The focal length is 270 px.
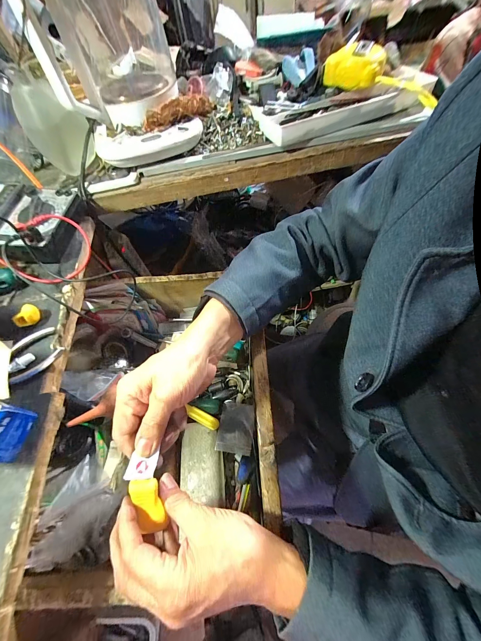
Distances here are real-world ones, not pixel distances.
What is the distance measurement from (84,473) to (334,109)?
62.6cm

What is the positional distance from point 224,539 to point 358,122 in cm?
55.9

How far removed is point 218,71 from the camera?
0.438m

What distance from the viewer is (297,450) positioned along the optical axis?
50.8cm

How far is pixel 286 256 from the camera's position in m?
0.352

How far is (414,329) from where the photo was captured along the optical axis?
0.761 feet

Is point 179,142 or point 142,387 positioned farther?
point 179,142

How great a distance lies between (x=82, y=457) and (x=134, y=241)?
1.726 feet

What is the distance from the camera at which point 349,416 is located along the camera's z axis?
456 millimetres

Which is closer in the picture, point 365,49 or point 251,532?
point 251,532

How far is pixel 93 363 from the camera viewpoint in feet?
1.512

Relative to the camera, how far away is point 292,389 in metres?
0.577

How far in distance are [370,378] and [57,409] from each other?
0.316 m

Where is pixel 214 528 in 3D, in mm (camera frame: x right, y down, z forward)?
(-23, 178, 229)

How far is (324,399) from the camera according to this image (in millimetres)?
537

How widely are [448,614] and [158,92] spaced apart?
27.68 inches

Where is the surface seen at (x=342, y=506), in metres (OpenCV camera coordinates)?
(0.173, 0.315, 0.454)

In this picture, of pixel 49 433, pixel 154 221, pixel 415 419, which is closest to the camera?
pixel 49 433

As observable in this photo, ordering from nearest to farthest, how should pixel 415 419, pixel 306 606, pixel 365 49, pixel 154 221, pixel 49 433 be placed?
pixel 306 606, pixel 49 433, pixel 415 419, pixel 365 49, pixel 154 221

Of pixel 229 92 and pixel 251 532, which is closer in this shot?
pixel 251 532

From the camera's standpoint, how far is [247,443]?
1.247 ft

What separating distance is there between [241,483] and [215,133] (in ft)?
1.739

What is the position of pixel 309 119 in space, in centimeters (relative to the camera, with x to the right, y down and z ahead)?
(9.9, -29.0, 38.6)
